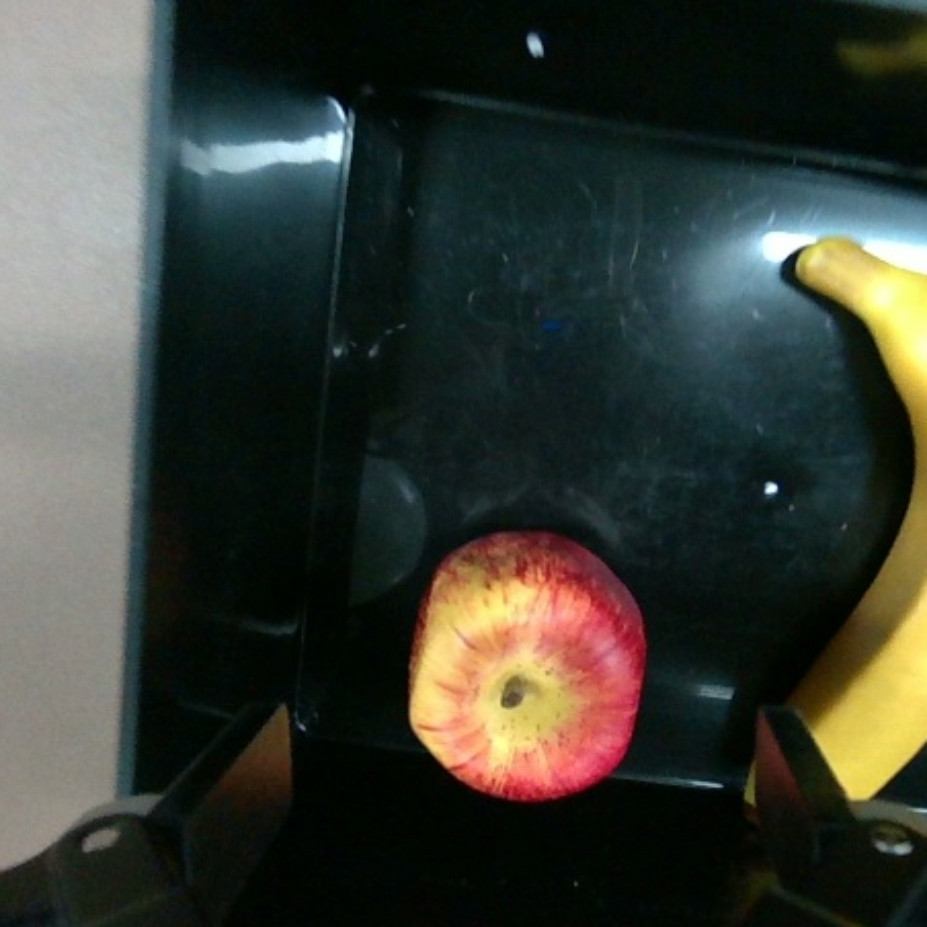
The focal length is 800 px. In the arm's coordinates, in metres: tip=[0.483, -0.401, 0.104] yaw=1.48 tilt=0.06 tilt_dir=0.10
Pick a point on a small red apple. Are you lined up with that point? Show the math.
Small red apple: at (528, 665)
Going straight down, the gripper lands at: (530, 668)
Gap right in the picture ≈ 0.000 m
Gap up in the picture ≈ 0.000 m
Picture right, in the arm's axes = (cos(yaw), sin(yaw)) = (cos(1.48), sin(1.48)) = (0.091, 0.996)
Picture up, in the arm's axes = (-sin(yaw), cos(yaw)) = (-0.996, 0.091)
Move = gap right × picture right + gap up × picture up = 0.000 × (0.091, 0.996) + 0.000 × (-0.996, 0.091) = (0.000, 0.000) m
Goal = tip + move = (0.483, -0.401) + (0.000, 0.000) = (0.483, -0.401) m
Length of the move = √(0.000² + 0.000²) = 0.000 m
Lined up (within 0.02 m)? 0.000 < 0.02, so yes
